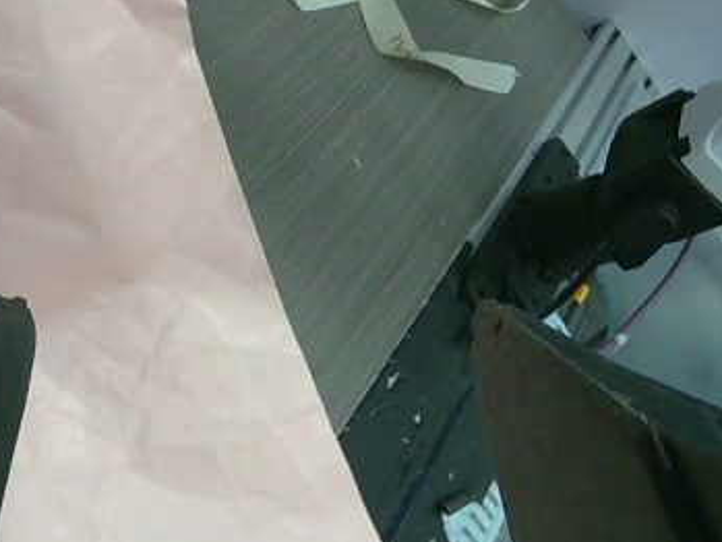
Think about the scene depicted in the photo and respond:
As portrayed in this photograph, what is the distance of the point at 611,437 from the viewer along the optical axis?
0.316 feet

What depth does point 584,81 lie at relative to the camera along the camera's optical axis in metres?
0.747

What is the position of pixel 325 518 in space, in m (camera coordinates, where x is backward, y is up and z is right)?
(-0.415, -0.123, -0.019)

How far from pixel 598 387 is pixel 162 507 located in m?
0.303

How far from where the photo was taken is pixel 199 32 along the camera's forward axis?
45.2cm

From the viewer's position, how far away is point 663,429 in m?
0.090

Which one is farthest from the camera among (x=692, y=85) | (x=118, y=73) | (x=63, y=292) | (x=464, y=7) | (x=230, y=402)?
(x=692, y=85)

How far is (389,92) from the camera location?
55.7 centimetres

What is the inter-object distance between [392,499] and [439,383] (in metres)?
0.083

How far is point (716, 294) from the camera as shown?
81.1 cm

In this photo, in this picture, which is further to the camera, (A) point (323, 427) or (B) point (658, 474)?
(A) point (323, 427)

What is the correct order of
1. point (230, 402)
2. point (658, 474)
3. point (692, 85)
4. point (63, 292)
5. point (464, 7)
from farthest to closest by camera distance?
1. point (692, 85)
2. point (464, 7)
3. point (230, 402)
4. point (63, 292)
5. point (658, 474)

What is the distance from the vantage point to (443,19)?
0.621 metres

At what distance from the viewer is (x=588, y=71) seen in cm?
75.8

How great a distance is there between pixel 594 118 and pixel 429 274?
11.67 inches

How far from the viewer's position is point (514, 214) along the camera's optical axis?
1.968ft

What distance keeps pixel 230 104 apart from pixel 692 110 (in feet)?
0.902

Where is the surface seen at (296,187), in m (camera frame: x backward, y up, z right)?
(-0.476, 0.050, -0.038)

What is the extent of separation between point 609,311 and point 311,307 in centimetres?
31.3

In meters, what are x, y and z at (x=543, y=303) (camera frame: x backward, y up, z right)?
(-0.594, -0.022, 0.127)

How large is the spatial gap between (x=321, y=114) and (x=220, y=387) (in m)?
0.200

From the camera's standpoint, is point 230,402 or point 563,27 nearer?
point 230,402

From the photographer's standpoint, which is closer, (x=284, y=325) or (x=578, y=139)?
(x=284, y=325)
